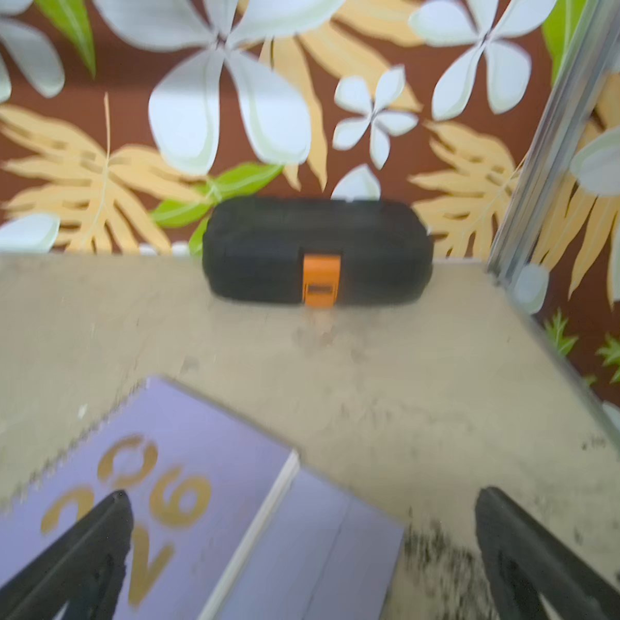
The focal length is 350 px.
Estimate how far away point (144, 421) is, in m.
0.25
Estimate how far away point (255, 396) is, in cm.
29.0
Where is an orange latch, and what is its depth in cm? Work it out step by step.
Location: (320, 278)
Edges: (321, 255), (321, 307)
Apparent size = 307 − 255 = 52 px
True size ≈ 5.4 cm
Depth = focal length × true size ÷ apparent size = 350 × 5.4 ÷ 52 = 36.3 cm
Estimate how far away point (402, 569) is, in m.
0.20
